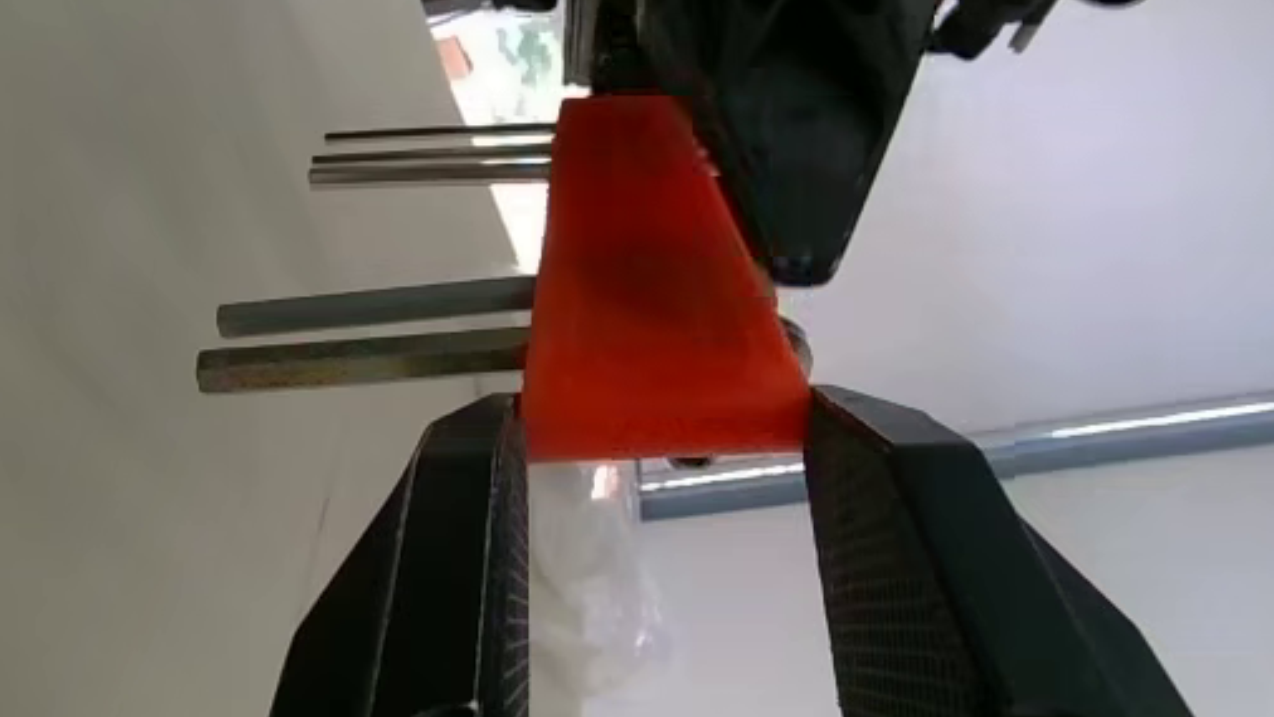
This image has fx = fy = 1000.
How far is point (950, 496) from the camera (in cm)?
7.0
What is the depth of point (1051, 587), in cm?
6.4
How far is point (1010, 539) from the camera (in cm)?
6.7
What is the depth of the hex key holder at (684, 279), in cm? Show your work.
Physical size ~ 2.3 cm
Endpoints: (537, 279), (766, 279)
Apparent size = 766 - 537 = 229 px
Depth = focal length * physical size / apparent size = 1000 * 2.3 / 229 = 10.0 cm
